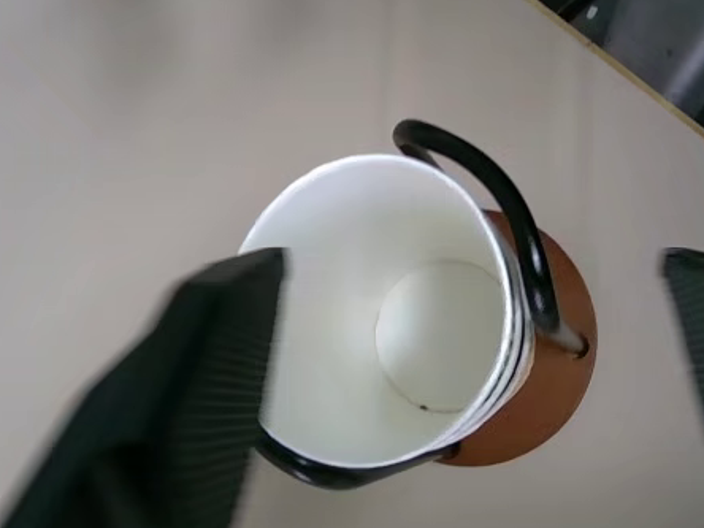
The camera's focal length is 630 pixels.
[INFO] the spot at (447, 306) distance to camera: 23.8 cm
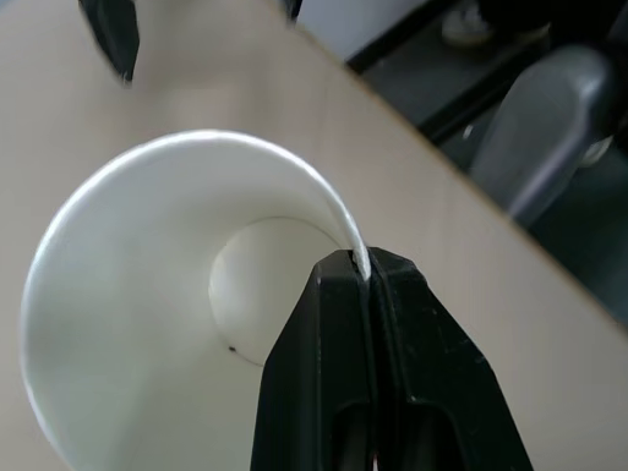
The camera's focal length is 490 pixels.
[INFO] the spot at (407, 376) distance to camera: 6.0 cm
